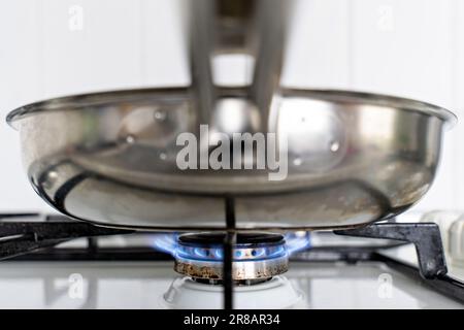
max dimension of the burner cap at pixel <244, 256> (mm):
77
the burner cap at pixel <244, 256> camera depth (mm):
426
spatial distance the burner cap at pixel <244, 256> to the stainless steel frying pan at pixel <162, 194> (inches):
4.3
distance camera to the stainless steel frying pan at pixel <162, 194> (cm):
33.8
